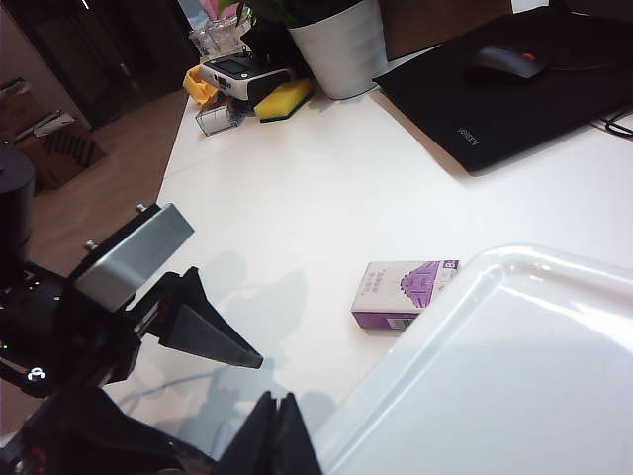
<question>In which direction and by how much should the end effector translate sideways to align with the purple-and-white box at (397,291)?</question>
<answer>Taken left-right from the claw, the purple-and-white box is located 6.1 cm right.</answer>
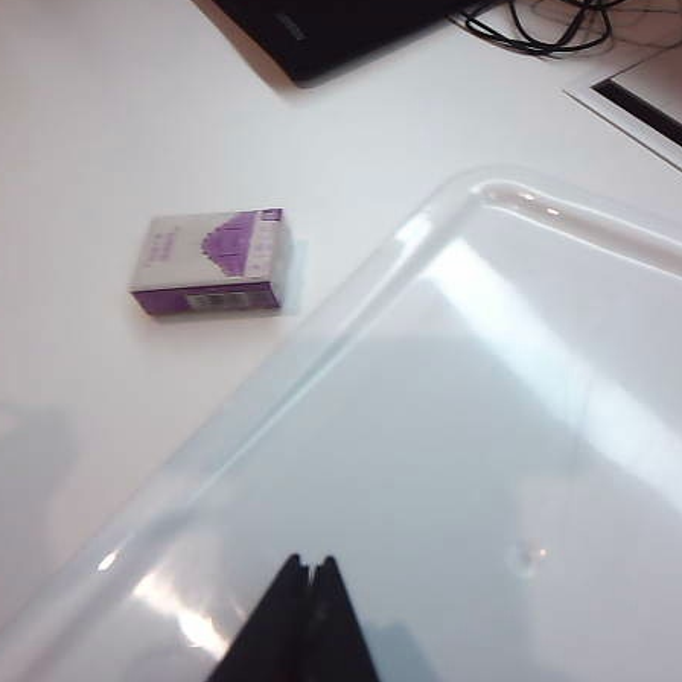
<question>In which direction and by how much should the end effector translate sideways to align with the purple-and-white box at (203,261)?</question>
<answer>Taken left-right from the claw, the purple-and-white box is located 8.7 cm left.</answer>
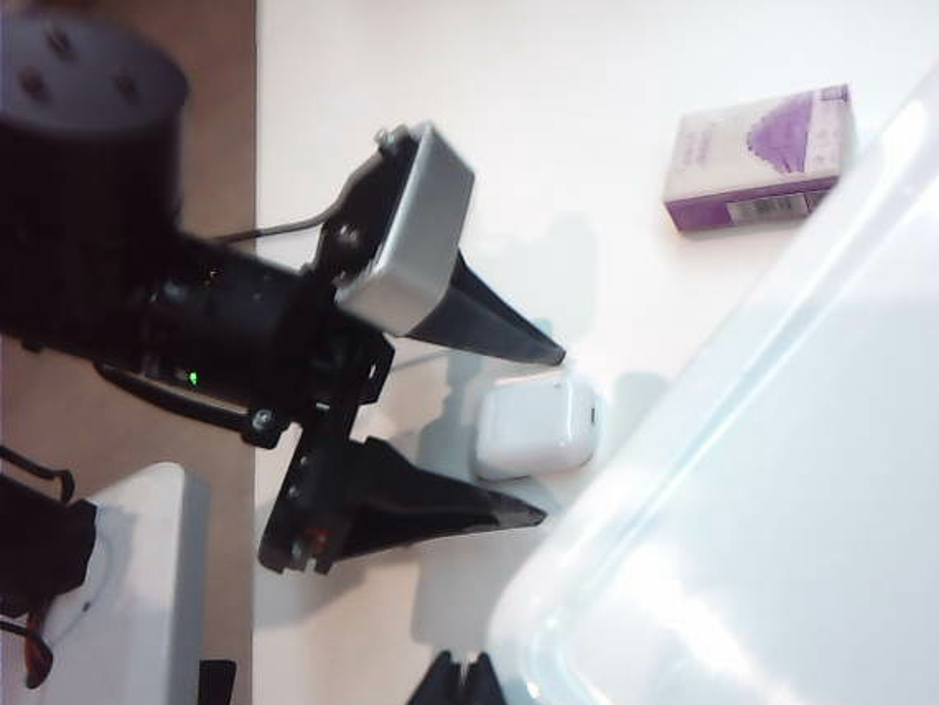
<question>In which direction and by how much should the end effector translate sideways to align with the purple-and-white box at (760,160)?</question>
<answer>Taken left-right from the claw, the purple-and-white box is located 9.8 cm right.</answer>
